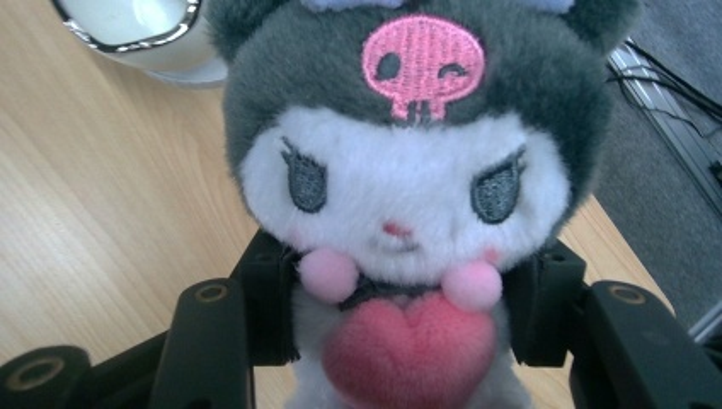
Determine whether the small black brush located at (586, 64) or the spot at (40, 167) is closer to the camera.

The camera can't see the small black brush from here.

